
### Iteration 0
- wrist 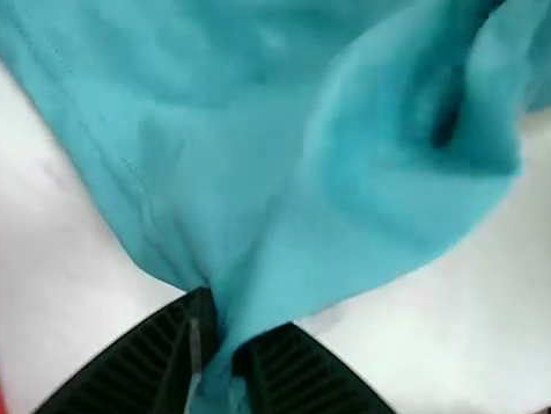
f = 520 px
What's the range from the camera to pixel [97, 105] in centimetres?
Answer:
22.2

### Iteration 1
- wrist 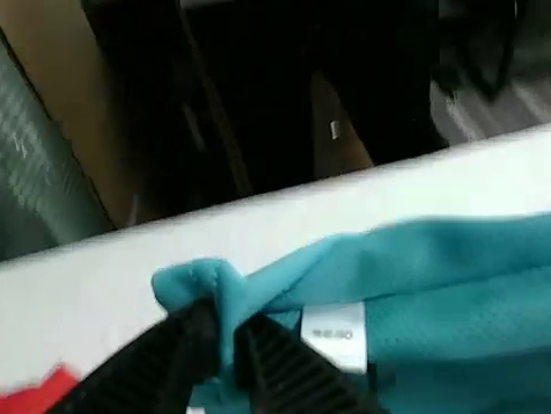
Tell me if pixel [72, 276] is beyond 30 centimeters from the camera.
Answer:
yes
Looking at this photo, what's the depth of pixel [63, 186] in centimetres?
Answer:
133.5
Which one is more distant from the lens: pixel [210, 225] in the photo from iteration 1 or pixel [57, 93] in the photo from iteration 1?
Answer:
pixel [57, 93] in the photo from iteration 1

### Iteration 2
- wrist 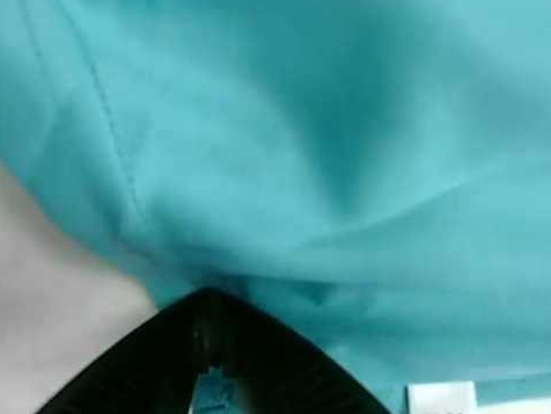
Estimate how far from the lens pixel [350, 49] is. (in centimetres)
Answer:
12.1
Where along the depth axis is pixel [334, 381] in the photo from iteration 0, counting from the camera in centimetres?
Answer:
10.0

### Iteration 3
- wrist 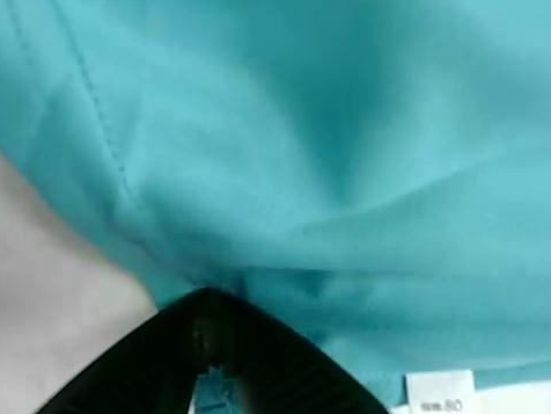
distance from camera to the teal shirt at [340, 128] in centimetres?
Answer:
12.2
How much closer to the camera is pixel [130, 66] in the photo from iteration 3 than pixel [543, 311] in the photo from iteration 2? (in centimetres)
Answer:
2.4
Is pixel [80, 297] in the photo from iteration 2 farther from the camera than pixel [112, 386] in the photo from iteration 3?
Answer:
yes
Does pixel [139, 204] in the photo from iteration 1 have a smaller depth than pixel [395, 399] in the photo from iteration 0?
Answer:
no
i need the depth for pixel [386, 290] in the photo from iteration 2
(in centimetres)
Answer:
13.3
